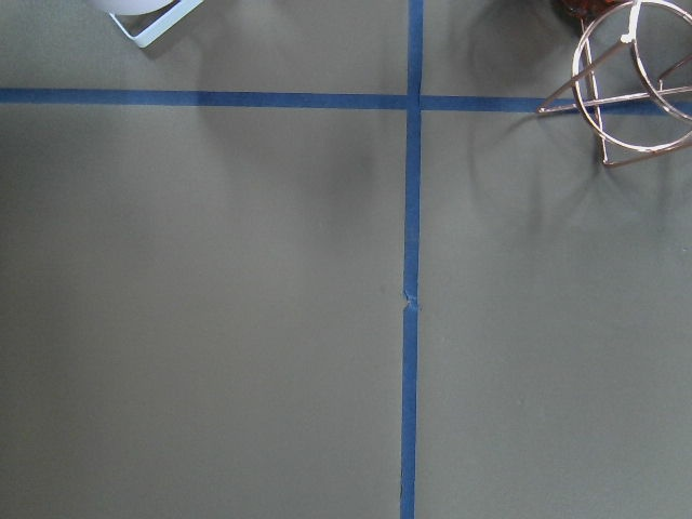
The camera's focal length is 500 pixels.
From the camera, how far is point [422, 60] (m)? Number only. 0.342
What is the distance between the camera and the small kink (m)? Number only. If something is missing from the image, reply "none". 0.346
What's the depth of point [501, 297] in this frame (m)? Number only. 0.347
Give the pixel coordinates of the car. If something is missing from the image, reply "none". none
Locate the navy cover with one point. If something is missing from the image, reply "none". none
